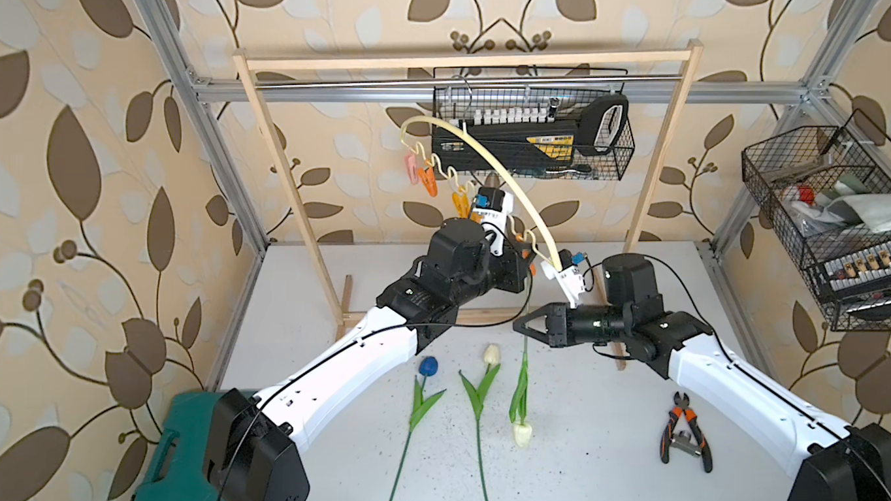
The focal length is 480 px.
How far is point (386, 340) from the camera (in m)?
0.530
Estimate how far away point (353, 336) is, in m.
0.531
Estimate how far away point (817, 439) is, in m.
0.450
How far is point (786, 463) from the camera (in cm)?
46.7
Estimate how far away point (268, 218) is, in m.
1.207
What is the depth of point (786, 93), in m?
0.930
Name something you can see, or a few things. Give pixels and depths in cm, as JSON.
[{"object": "cream clothes hanger with clips", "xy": [526, 234], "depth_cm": 71.0}, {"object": "wooden drying rack frame", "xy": [693, 49], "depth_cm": 62.5}, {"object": "orange black pliers", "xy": [681, 403], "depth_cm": 94.9}, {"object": "back black wire basket", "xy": [505, 123], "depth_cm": 84.5}, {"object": "black yellow tool in basket", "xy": [562, 149], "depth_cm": 84.7}, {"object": "white paper in side basket", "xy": [877, 211], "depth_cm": 65.1}]
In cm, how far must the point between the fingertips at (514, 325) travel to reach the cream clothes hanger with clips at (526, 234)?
15.8
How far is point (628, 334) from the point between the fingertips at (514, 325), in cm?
19.9
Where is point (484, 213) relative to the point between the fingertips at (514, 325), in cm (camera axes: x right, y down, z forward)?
-5.4, -16.4, -11.3
